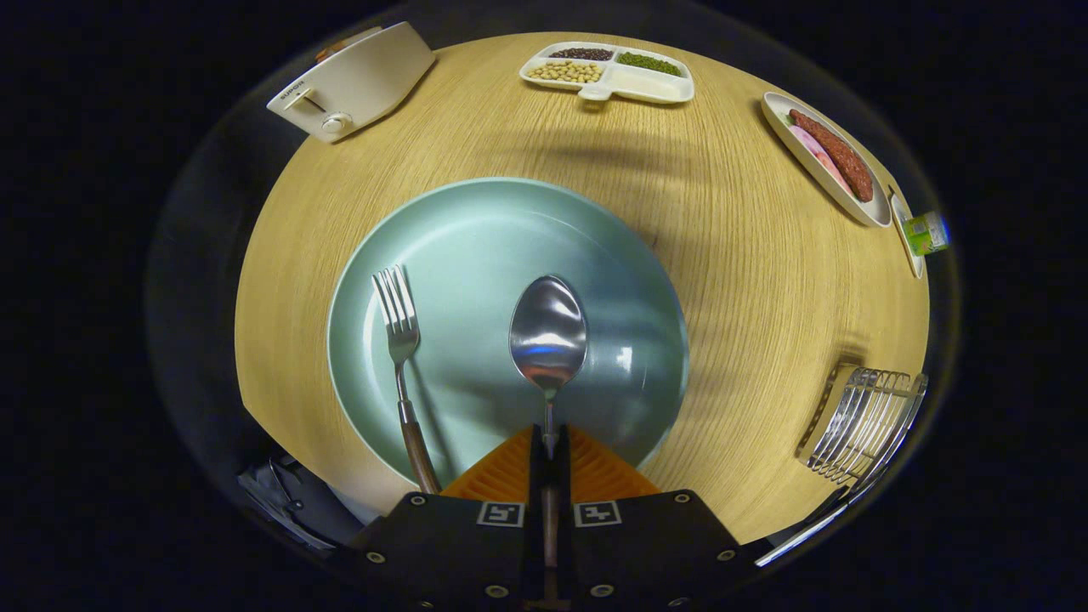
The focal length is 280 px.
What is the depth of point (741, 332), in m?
0.152
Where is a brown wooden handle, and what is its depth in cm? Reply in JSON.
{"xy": [410, 427], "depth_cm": 13.8}
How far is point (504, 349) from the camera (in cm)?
16.4
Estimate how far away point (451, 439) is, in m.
0.162
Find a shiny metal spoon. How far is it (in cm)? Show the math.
Position in the image: (549, 321)
Edges: (517, 367), (580, 367)
Size in the image = 580 − 517 = 63 px
True size ≈ 3.5 cm
Distance from the camera = focal length × true size ÷ size in the image = 280 × 3.5 ÷ 63 = 15.6 cm
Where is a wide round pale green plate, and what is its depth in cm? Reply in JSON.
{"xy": [493, 232], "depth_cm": 16.3}
